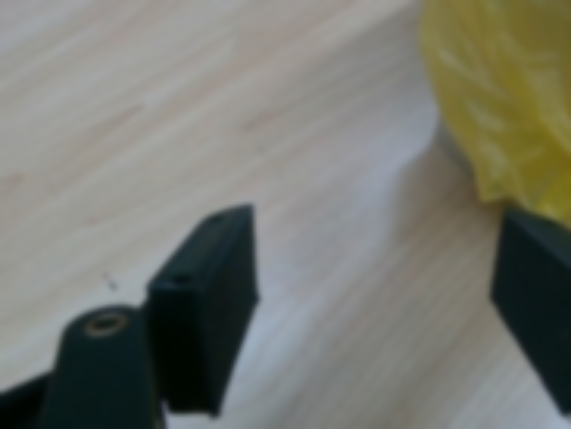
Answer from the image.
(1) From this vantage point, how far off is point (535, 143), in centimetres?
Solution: 12.7 cm
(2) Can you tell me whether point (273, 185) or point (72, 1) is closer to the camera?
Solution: point (273, 185)
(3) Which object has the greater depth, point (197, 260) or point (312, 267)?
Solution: point (312, 267)
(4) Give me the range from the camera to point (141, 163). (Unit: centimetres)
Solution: 23.9 cm
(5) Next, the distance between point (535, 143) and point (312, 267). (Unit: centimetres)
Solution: 10.5 cm
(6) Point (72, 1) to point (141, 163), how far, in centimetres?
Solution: 15.6 cm
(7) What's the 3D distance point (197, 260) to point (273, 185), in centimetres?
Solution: 14.1 cm
